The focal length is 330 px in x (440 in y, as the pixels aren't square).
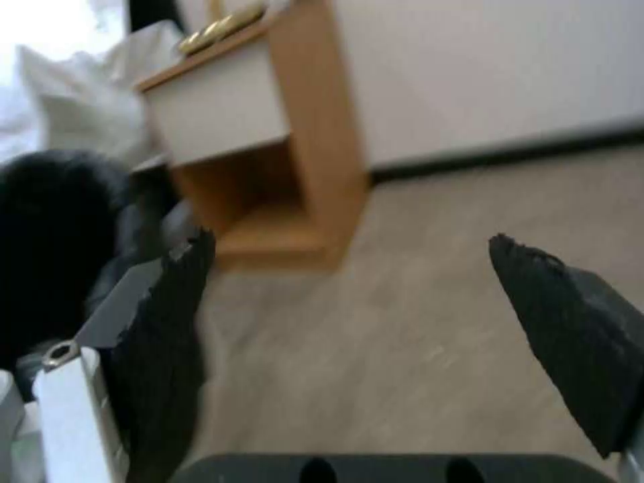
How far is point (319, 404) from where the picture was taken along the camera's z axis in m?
0.566

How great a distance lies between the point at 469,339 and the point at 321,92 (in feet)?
1.609

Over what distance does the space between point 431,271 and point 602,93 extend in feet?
1.592

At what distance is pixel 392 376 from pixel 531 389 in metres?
0.199

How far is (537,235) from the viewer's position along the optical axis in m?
0.631

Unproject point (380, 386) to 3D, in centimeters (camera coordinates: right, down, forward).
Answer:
(9.5, 17.7, 54.7)

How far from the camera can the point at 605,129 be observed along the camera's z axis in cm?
73.5

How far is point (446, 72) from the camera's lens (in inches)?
32.38

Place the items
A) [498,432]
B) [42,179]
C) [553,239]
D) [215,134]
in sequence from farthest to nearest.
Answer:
[215,134]
[553,239]
[498,432]
[42,179]

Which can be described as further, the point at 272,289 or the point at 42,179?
the point at 272,289

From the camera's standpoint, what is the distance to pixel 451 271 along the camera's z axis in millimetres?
650

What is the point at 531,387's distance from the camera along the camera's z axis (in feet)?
1.507

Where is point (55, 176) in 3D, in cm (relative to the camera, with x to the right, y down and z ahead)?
(-28.0, -5.4, 34.0)

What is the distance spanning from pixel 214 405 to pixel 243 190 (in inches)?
20.61

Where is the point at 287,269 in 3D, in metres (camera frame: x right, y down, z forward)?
(-0.094, 0.048, 0.861)

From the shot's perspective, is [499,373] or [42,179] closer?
[42,179]

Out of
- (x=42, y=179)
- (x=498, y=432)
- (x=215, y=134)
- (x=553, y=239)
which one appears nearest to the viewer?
(x=42, y=179)

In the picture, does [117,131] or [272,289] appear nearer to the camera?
[117,131]

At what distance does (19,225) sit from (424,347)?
56.4 centimetres

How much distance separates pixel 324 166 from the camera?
755 millimetres

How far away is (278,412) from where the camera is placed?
1.918 ft

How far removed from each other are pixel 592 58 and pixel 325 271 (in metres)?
0.672

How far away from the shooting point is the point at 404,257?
0.730 meters
